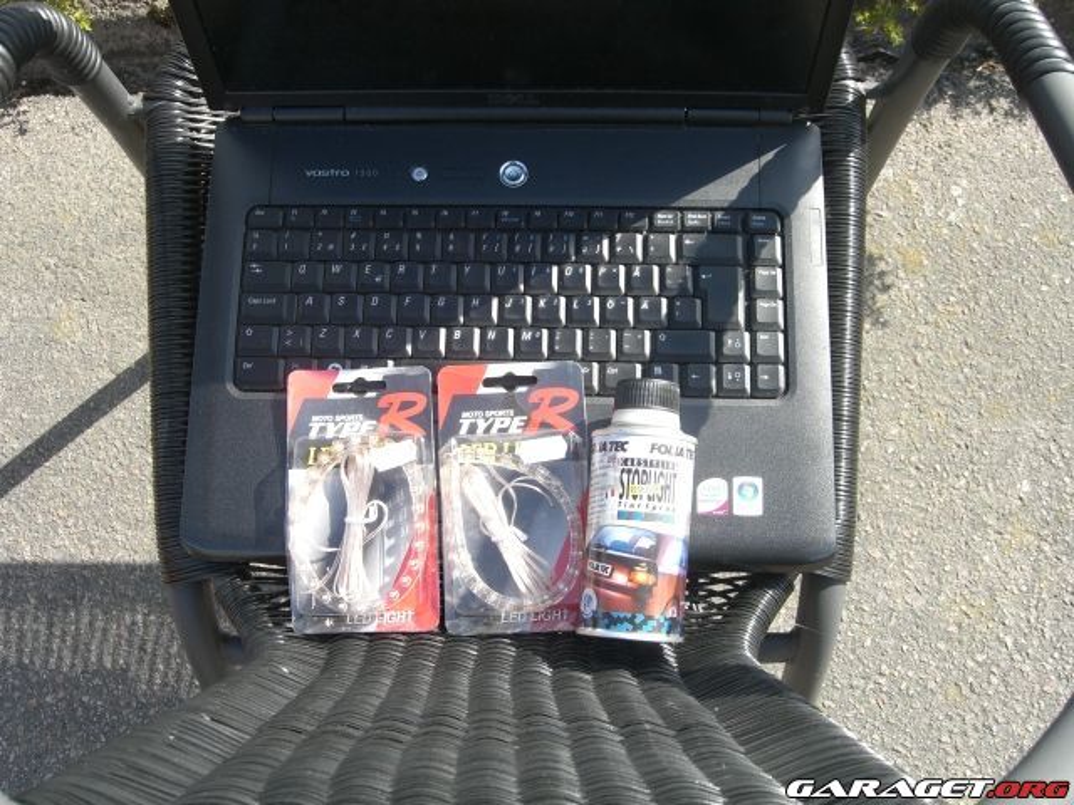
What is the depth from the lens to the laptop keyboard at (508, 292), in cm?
66.7
